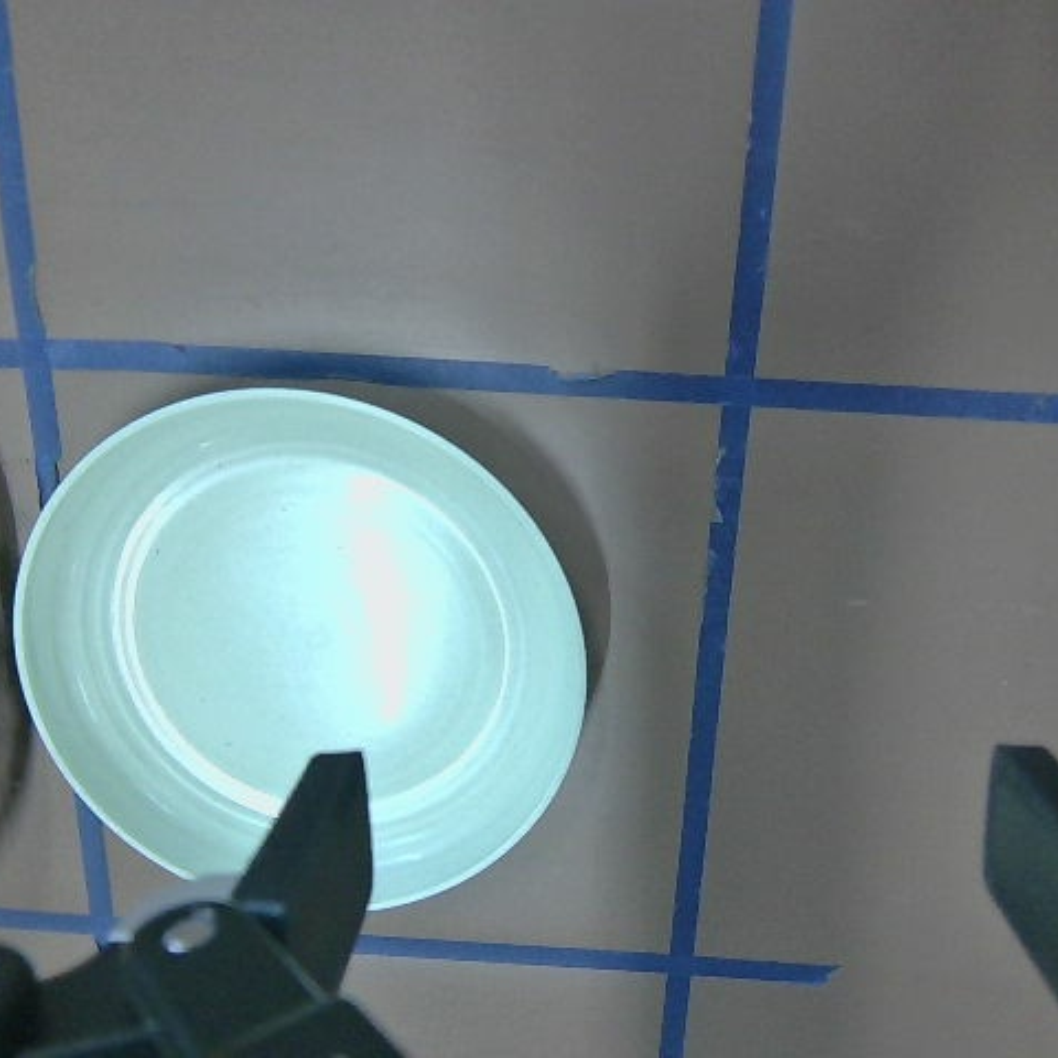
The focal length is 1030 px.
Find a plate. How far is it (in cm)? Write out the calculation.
Position in the image: (272, 578)
Endpoints: (15, 596), (583, 688)
Size in the image = √((583 − 15)² + (688 − 596)²) = 575 px
Real size ≈ 19.5 cm
Distance from the camera = focal length × real size ÷ size in the image = 1030 × 19.5 ÷ 575 = 34.9 cm
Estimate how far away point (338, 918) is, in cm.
12.8
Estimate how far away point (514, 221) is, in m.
0.33
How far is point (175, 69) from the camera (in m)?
0.32
